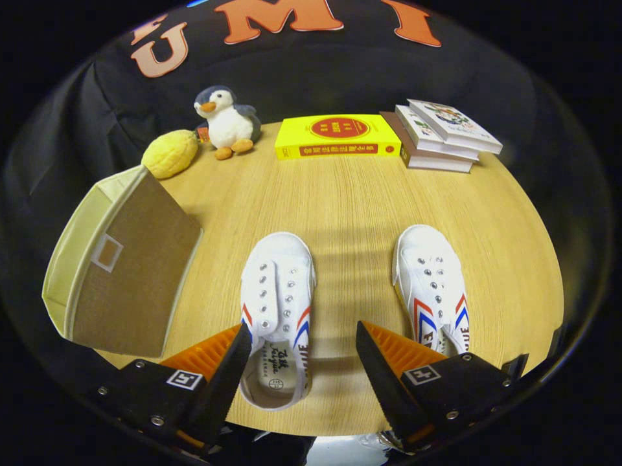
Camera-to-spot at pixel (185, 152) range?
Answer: ~44.6 centimeters.
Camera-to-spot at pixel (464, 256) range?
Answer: ~23.9 centimeters.
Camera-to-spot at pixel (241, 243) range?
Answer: ~30.9 centimeters.
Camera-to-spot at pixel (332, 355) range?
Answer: ~19.2 centimeters.
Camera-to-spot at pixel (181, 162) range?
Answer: ~45.2 centimeters.
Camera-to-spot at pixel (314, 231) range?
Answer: ~30.4 centimeters.
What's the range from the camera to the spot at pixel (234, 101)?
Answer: ~39.8 centimeters.
